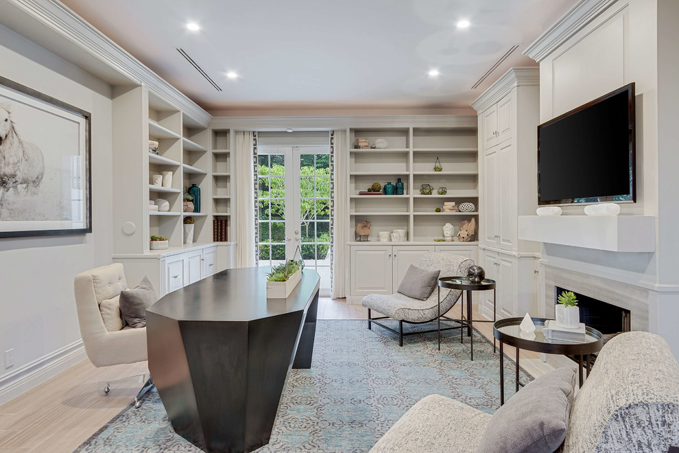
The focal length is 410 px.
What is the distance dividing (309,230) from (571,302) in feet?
14.5

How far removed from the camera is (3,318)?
8.88 feet

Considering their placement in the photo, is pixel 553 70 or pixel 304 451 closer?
pixel 304 451

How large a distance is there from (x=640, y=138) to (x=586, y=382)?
175 cm

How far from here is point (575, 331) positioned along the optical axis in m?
2.15

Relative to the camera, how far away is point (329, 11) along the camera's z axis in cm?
311

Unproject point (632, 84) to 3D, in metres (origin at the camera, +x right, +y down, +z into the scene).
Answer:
(1.66, -0.80, 2.31)

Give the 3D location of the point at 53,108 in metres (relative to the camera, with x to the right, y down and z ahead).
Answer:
(-2.21, -0.91, 3.14)

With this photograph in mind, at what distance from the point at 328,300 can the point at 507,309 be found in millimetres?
2592

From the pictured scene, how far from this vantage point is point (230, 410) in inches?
77.9

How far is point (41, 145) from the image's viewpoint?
9.98 feet

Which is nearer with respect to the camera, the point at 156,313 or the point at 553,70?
the point at 156,313

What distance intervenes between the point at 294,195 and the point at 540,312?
3.76 m

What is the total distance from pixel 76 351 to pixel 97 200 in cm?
132

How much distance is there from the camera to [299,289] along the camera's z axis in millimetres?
2652

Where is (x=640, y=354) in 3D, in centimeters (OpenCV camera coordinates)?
(79, 34, 107)

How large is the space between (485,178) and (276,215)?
3.08 metres

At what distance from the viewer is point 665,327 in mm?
2143

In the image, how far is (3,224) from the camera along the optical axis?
2.69m

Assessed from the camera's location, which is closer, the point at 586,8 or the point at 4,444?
the point at 4,444

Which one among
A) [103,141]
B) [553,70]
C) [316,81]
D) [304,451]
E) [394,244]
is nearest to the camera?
[304,451]

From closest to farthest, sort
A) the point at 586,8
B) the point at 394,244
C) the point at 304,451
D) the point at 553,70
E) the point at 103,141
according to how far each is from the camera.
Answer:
the point at 304,451
the point at 586,8
the point at 553,70
the point at 103,141
the point at 394,244

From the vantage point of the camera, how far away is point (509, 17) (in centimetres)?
325
